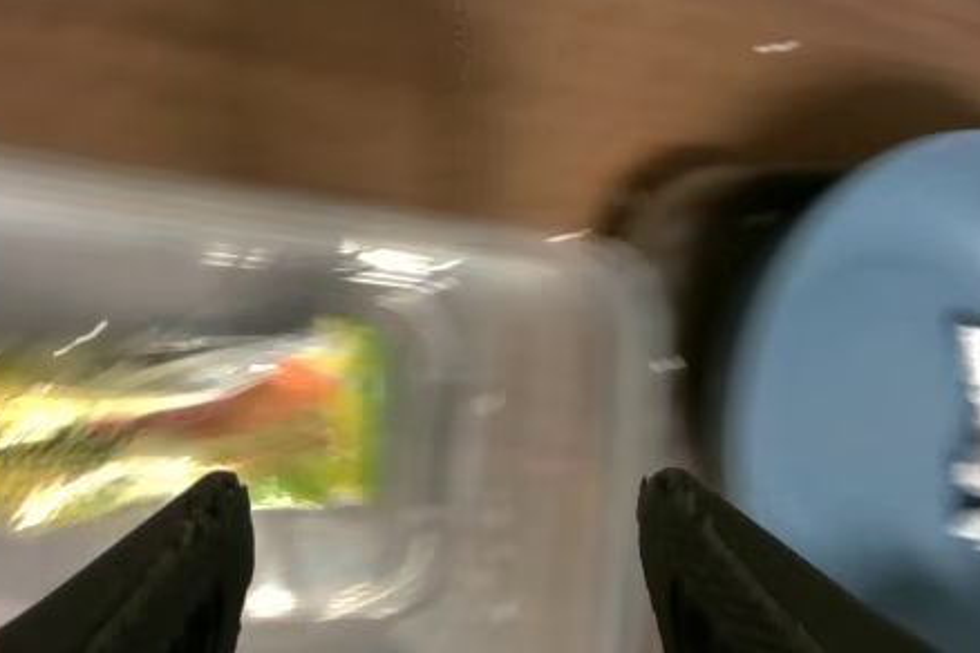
- hand lateral shift for the snack wrapper at x=54, y=437: 0.10 meters to the left
- forward reach from fingertips to the snack wrapper at x=54, y=437: 0.08 meters
